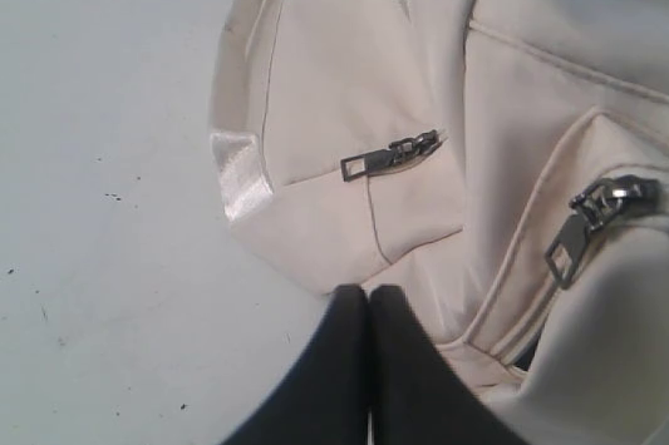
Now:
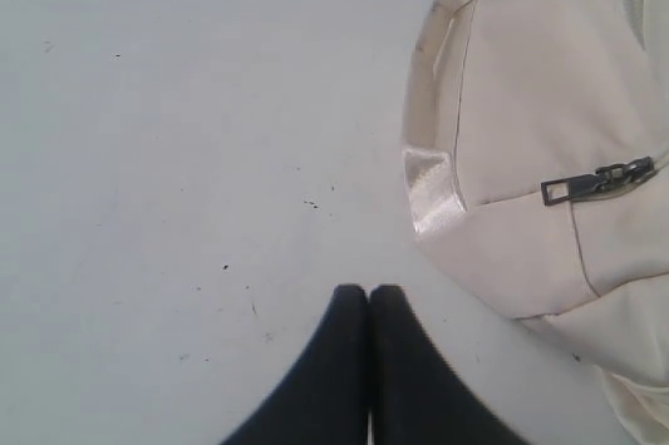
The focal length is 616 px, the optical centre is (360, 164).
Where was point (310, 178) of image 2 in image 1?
[114, 168]
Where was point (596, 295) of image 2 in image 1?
[389, 263]
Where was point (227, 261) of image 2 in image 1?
[13, 265]
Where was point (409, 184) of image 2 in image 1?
[219, 169]
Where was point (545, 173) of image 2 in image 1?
[345, 151]
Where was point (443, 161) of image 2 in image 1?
[251, 143]
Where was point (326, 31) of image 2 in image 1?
[135, 11]
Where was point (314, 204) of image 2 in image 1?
[118, 196]
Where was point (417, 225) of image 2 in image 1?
[228, 210]
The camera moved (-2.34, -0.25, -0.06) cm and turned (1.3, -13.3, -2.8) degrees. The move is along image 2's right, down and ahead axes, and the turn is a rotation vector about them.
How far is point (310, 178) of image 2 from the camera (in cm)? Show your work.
Match in image 1: (114, 168)
Lens distortion: small
With the camera's turn undone = (114, 168) rotated by (-1.3, 13.3, 2.8) degrees = (268, 173)
Parallax in x = 268 - 310 = -42 px
Pixels from centre = 268 - 360 = -92 px
Depth = (focal length * move right - pixels from centre * move ahead) / parallax = (616 * (-2.34) - (-92) * (-0.06)) / (-42) = (-1441.44 - 5.52) / (-42) = -1446.96 / (-42) = 34.5 cm
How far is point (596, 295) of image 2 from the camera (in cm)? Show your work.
Match in image 1: (389, 263)
Lens distortion: small
With the camera's turn undone = (389, 263) rotated by (-1.3, 13.3, 2.8) degrees = (531, 286)
Parallax in x = 531 - 596 = -65 px
Pixels from centre = 531 - 360 = 171 px
Depth = (focal length * move right - pixels from centre * move ahead) / parallax = (616 * (-2.34) - 171 * (-0.06)) / (-65) = (-1441.44 - (-10.26)) / (-65) = -1431.18 / (-65) = 22.0 cm
